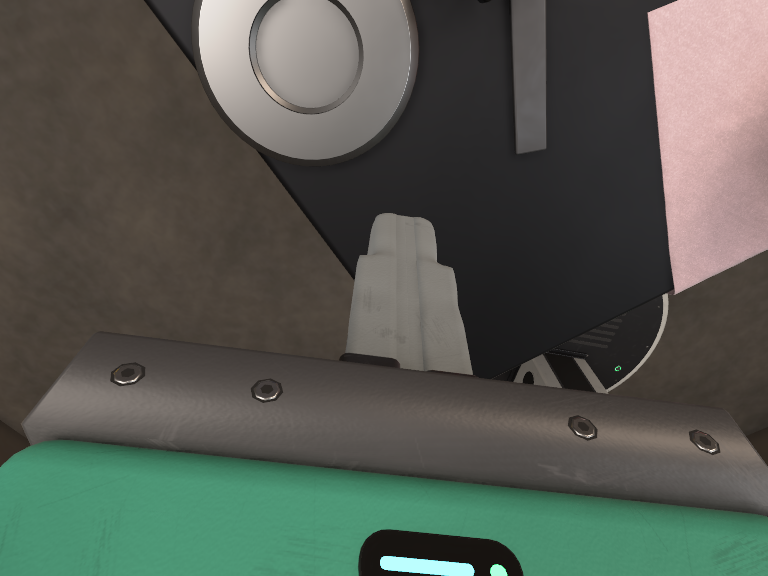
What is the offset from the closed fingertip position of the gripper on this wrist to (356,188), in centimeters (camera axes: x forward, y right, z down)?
(41.5, -4.0, -10.6)

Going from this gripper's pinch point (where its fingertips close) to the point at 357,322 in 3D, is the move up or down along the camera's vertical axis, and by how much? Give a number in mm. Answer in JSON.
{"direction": "down", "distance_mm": 25}

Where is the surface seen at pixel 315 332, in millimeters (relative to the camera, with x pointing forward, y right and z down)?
(1573, -230, 150)

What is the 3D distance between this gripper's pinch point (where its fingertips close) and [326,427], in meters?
0.104

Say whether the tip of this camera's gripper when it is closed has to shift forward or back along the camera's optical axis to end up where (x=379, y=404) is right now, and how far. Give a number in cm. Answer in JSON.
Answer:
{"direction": "back", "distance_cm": 9.1}

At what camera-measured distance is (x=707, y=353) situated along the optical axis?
1703 mm

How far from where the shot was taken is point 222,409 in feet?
0.222

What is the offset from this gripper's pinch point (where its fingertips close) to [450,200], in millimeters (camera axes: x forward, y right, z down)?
(429, 79, -94)

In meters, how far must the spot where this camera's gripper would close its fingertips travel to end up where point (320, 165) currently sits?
0.419

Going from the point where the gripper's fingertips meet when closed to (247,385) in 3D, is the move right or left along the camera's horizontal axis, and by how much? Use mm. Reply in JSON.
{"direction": "left", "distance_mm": 27}

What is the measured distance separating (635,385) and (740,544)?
1.950m

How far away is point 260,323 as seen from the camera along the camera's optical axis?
1.545m

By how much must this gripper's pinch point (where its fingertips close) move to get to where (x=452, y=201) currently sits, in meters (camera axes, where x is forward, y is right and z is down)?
(0.429, 0.081, -0.093)

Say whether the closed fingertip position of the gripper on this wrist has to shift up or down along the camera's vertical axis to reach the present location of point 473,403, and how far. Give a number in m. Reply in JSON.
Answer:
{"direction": "down", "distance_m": 0.035}

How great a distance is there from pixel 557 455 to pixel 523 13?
0.537 m

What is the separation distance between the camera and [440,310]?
116 mm

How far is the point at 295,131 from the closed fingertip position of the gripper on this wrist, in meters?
0.412

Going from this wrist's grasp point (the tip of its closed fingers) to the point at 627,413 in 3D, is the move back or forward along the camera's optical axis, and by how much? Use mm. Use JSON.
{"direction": "back", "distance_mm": 85}

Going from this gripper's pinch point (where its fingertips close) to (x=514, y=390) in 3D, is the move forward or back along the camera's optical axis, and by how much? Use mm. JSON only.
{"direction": "back", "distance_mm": 84}

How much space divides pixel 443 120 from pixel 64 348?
1.565 m
